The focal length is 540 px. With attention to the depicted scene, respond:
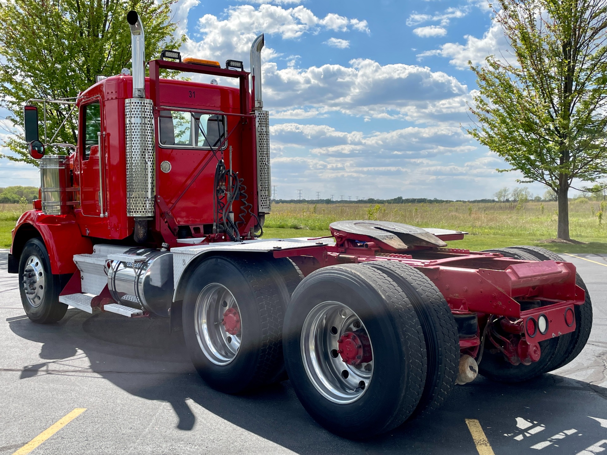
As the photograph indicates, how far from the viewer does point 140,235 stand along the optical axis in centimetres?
626

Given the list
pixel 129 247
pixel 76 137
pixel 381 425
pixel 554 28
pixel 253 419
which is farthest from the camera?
pixel 554 28

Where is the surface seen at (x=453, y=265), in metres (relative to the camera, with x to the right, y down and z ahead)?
(1.30, 0.33, 4.64)

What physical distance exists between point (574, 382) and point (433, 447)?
2.08 m

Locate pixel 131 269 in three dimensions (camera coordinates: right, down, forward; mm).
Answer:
(-1906, 467, 5926)

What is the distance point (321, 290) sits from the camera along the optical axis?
3.85m

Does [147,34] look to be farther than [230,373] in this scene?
Yes

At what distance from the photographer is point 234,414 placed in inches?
164

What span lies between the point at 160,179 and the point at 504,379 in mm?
4258

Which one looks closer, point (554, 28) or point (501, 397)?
point (501, 397)

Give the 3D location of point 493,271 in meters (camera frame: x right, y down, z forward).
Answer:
(1.31, 0.31, 3.69)

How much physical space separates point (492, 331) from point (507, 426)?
683 millimetres

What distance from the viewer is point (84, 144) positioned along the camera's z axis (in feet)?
22.3

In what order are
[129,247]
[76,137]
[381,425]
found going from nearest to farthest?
[381,425], [129,247], [76,137]

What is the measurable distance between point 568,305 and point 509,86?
1722 centimetres

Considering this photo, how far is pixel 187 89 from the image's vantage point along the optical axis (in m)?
6.53

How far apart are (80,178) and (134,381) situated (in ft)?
10.3

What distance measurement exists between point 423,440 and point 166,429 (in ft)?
5.99

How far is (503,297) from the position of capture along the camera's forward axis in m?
3.66

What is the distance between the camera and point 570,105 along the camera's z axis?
1897cm

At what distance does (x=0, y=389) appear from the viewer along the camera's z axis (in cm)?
472

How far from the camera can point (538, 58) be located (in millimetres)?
19094

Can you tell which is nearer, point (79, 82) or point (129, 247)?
point (129, 247)
